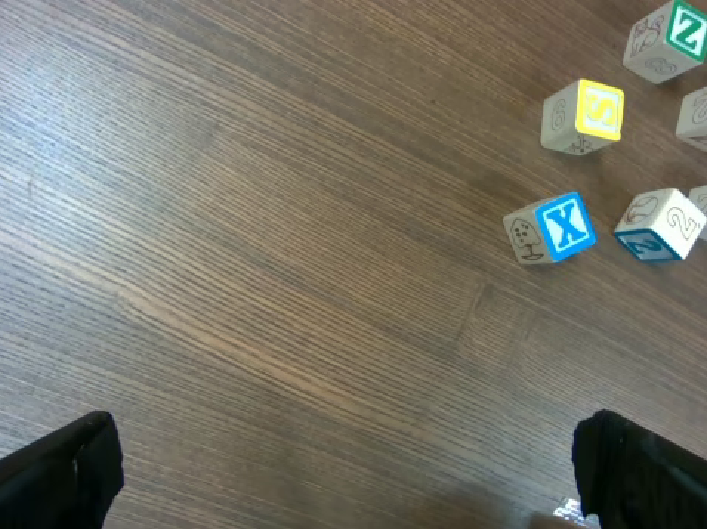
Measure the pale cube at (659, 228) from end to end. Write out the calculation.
Real span ≈ 4.4 cm
Opposite edges: (641, 259), (681, 192)
Apparent span = sqrt((681 - 641)^2 + (259 - 192)^2) = 78 px
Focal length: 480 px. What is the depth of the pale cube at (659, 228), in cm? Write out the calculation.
Distance from the camera = focal length * real span / apparent span = 480 * 4.4 / 78 = 27.1 cm
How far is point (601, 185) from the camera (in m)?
0.29
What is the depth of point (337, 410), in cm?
24.5
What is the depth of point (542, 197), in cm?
28.3
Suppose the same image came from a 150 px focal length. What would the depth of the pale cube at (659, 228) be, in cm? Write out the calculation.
Distance from the camera = focal length * real span / apparent span = 150 * 4.4 / 78 = 8.5 cm
